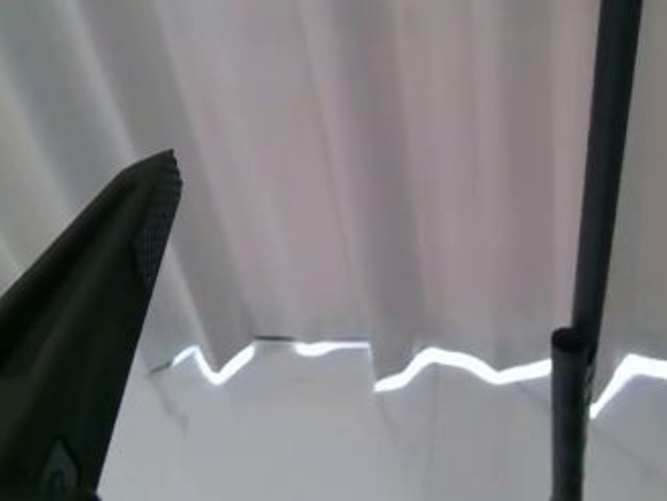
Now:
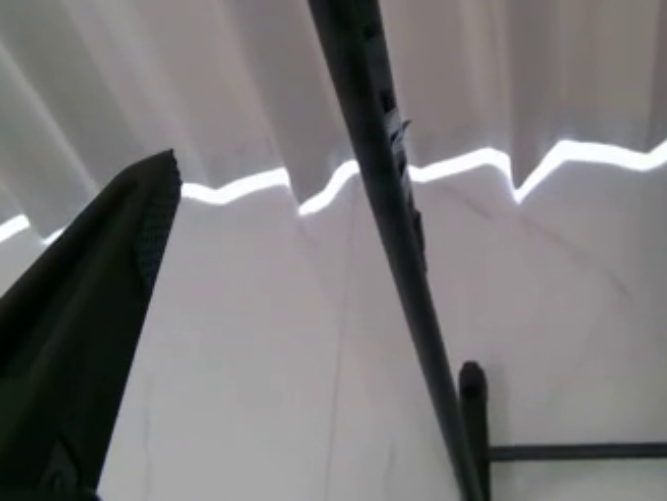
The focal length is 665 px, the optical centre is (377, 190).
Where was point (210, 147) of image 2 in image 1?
[307, 323]
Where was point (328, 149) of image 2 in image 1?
[415, 333]
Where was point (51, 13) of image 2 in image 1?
[194, 201]
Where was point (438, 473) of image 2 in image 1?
out of view
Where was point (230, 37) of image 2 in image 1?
[351, 241]
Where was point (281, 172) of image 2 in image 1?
[365, 346]
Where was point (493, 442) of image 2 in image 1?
out of view
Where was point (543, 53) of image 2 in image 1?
[625, 280]
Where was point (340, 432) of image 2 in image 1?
out of view
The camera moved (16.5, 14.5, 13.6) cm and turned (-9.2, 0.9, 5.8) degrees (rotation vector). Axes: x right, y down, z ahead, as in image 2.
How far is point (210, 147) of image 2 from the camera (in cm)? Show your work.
Match in image 1: (307, 323)
Lens distortion: small
Corrected for the turn = (307, 323) rotated by (9.2, -0.9, -5.8) degrees = (306, 222)
Disparity in x = 306 − 210 = 96 px
Pixels from centre = 306 − 377 = -71 px
Depth = (focal length × move right − pixels from centre × move ahead) ÷ disparity = (665 × 16.5 − (-71) × 13.6) ÷ 96 = (10972.5 − (-965.6)) ÷ 96 = 11938.1 ÷ 96 = 124.4 cm
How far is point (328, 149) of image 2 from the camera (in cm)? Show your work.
Match in image 1: (415, 333)
Lens distortion: small
Corrected for the turn = (415, 333) rotated by (9.2, -0.9, -5.8) degrees = (412, 220)
Disparity in x = 412 − 328 = 84 px
Pixels from centre = 412 − 377 = 35 px
Depth = (focal length × move right − pixels from centre × move ahead) ÷ disparity = (665 × 16.5 − 35 × 13.6) ÷ 84 = (10972.5 − 476) ÷ 84 = 10496.5 ÷ 84 = 125.0 cm
